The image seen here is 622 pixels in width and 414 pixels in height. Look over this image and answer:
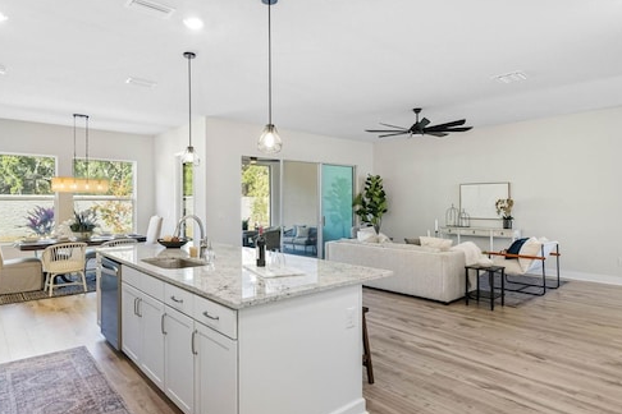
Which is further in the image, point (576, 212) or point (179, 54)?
point (576, 212)

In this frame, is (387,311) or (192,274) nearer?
(192,274)

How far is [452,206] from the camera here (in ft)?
27.1

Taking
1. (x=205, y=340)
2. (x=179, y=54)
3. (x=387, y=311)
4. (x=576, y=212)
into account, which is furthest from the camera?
(x=576, y=212)

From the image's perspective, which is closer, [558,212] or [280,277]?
[280,277]

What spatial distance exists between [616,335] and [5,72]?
694cm

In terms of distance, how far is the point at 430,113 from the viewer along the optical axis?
6443 mm

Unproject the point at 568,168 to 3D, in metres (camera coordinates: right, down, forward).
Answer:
(4.38, -0.67, 6.84)

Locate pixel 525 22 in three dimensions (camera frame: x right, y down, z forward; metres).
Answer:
(1.72, -1.49, 3.19)

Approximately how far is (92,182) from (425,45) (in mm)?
5240

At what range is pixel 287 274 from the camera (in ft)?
8.21

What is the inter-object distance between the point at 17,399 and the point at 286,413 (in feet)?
6.51

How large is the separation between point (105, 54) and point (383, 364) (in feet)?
12.5

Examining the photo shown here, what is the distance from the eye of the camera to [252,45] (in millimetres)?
3492

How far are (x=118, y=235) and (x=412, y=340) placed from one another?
5.32 m

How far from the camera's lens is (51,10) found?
2744 millimetres

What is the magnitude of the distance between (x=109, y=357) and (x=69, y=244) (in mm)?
2861

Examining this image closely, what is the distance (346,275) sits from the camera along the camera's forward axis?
2.49 m

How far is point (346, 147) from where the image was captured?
29.5 feet

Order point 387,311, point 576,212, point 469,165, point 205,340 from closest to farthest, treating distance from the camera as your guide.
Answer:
1. point 205,340
2. point 387,311
3. point 576,212
4. point 469,165

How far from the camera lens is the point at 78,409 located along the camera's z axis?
2.50 meters

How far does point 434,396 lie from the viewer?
2.77 m

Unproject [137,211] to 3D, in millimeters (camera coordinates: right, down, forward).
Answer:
(-3706, 98, 8045)
